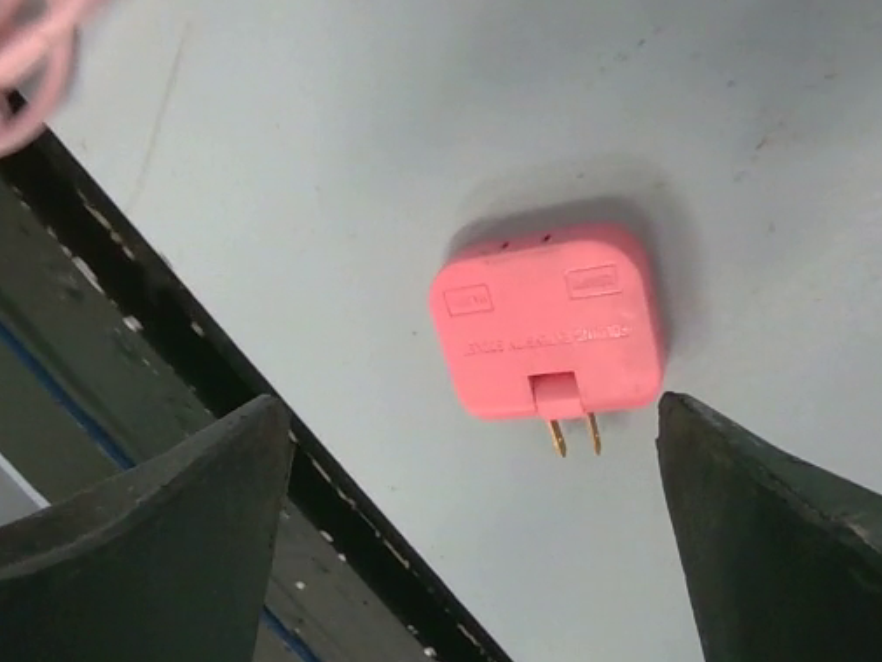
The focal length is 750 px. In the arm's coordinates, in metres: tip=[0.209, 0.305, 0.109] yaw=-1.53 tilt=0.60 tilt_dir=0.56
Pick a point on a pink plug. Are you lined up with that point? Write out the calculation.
Pink plug: at (542, 299)
Spot straight below the gripper: (555, 292)
Error right in the picture ≈ -0.004 m
Error up in the picture ≈ -0.003 m
Picture right, in the arm's axes = (cos(yaw), sin(yaw)) = (cos(-1.53), sin(-1.53)) = (0.041, -0.999)
Picture up, in the arm's axes = (-sin(yaw), cos(yaw)) = (0.999, 0.041)
Move = error right × picture right + error up × picture up = -0.004 × (0.041, -0.999) + (-0.003) × (0.999, 0.041) = (-0.003, 0.004) m
Target = tip + move = (0.209, 0.305) + (-0.003, 0.004) = (0.206, 0.309) m
Length of the move = √((-0.003)² + 0.004²) = 0.005 m
Lined up (within 0.02 m)? 0.005 < 0.02, so yes
